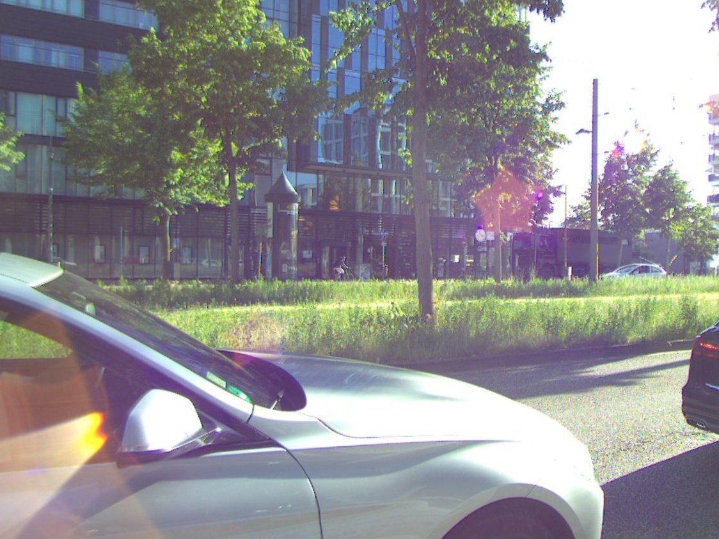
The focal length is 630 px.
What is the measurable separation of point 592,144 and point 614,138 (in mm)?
18723

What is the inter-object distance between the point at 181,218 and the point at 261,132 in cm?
2614

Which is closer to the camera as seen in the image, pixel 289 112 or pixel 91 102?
pixel 289 112

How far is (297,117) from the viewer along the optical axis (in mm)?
20896

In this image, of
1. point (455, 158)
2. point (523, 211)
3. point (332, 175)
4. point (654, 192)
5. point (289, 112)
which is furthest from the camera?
point (332, 175)

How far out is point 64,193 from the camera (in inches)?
1590

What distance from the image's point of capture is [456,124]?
21627mm

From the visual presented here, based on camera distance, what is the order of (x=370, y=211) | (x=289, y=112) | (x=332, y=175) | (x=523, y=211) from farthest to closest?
(x=332, y=175), (x=370, y=211), (x=523, y=211), (x=289, y=112)

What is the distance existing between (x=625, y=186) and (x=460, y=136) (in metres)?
24.3

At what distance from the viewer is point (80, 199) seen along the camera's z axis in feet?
134

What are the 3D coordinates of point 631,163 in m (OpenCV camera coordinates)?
(18.71, -7.04, 41.79)

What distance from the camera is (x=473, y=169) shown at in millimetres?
25462

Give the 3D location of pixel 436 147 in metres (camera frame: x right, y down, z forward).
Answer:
(2.66, -4.03, 21.28)

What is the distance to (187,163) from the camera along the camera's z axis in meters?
29.4

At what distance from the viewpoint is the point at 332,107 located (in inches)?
359

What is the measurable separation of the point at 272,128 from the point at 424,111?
10600 mm

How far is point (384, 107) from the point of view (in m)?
8.64

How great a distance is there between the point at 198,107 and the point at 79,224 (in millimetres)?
26282

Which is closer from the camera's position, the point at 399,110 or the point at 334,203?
the point at 399,110

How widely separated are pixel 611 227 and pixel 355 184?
1933cm

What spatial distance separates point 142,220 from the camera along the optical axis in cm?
4258

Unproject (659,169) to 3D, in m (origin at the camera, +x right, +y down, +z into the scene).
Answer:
(13.54, -4.33, 27.25)

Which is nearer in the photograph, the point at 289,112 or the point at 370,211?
the point at 289,112
